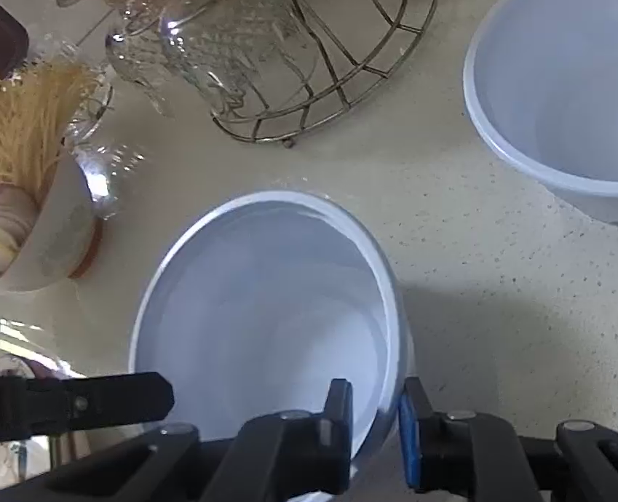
[request] Give me the depth of the spot at (81,41). Give it in cm. A rough figure will do. Leave out the unit.
[reply] 50
[request] What's the camera's distance to the spot at (434,177)? Give it in cm. A rough figure will do. Leave out the unit.
[reply] 23
[request] Who is nearer to the camera, the spot at (303,360) or the spot at (576,356)?
[reply] spot at (576,356)
[request] camera to the spot at (81,289) distance pls
Give it in cm. A rough figure will do. Leave out the unit.
[reply] 37
[request] What's the camera's distance to the spot at (153,1)? Give it in cm. A rough figure will do. Leave out the unit.
[reply] 24
[request] The spot at (172,53) — depth? Give it in cm. A rough figure will do. Leave out the unit.
[reply] 25
